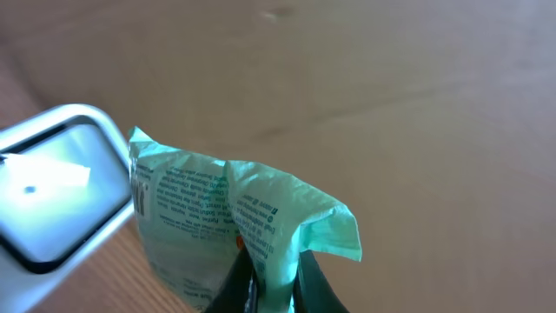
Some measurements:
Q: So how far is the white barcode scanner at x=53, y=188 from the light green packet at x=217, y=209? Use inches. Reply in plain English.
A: Taking depth into account, the white barcode scanner at x=53, y=188 and the light green packet at x=217, y=209 are 5.4 inches apart.
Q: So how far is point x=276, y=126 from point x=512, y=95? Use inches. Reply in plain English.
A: Taking depth into account, point x=276, y=126 and point x=512, y=95 are 8.4 inches apart.
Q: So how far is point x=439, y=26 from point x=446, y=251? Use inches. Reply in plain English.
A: Taking depth into account, point x=439, y=26 and point x=446, y=251 are 10.4 inches apart.
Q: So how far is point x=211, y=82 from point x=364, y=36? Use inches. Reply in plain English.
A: Taking depth into account, point x=211, y=82 and point x=364, y=36 are 5.4 inches apart.
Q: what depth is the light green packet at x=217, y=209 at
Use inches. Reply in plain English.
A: The camera is separated from the light green packet at x=217, y=209 by 3.8 inches.
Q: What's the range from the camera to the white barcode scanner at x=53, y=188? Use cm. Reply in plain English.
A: Looking through the camera, the white barcode scanner at x=53, y=188 is about 17.0 centimetres away.
